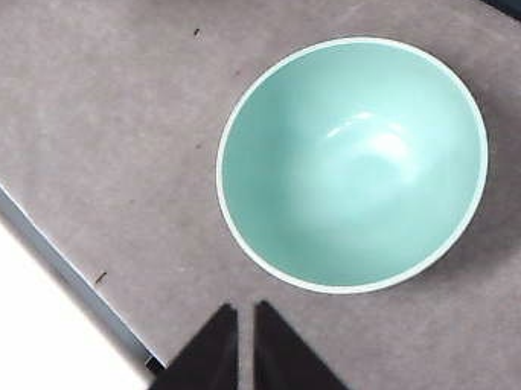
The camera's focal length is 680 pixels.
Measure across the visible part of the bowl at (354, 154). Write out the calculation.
Physical span ≈ 11.7 cm
Opposite edges: (217, 166), (486, 166)
Apparent span = 486 − 217 = 269 px
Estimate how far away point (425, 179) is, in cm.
33.5
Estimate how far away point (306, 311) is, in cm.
34.2
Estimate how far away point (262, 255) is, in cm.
29.8
